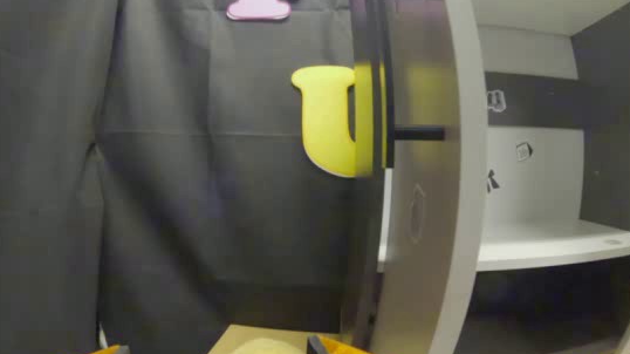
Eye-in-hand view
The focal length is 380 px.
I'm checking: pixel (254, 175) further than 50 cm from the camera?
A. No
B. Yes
B. Yes
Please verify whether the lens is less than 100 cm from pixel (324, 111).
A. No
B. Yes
B. Yes
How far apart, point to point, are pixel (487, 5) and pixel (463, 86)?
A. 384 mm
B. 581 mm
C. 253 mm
B. 581 mm
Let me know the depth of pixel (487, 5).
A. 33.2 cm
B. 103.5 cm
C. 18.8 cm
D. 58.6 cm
D. 58.6 cm
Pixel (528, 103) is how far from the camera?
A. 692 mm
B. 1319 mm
A. 692 mm
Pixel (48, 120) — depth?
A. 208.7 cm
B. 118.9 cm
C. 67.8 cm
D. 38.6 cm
C. 67.8 cm
